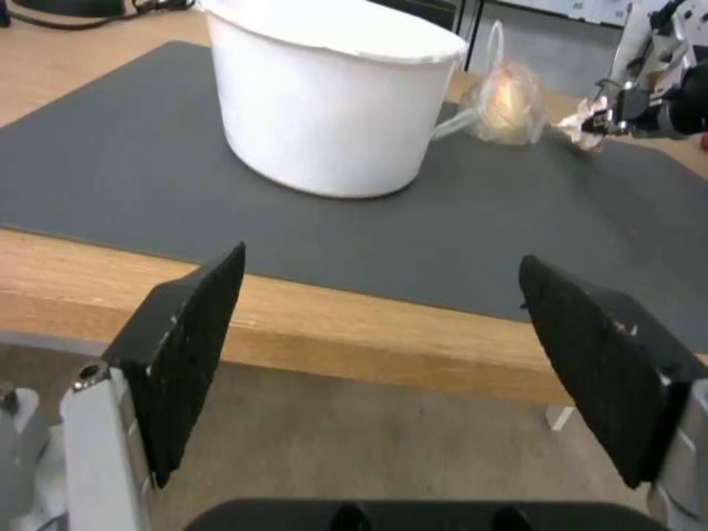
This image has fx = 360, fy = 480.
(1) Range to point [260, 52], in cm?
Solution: 23.8 cm
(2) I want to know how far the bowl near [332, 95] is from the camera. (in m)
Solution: 0.243 m
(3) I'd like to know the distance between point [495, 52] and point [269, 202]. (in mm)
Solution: 353 mm
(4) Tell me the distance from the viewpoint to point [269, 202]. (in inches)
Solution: 10.9 in
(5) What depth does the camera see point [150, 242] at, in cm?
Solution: 22.4 cm
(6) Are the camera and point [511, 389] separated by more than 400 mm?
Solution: no
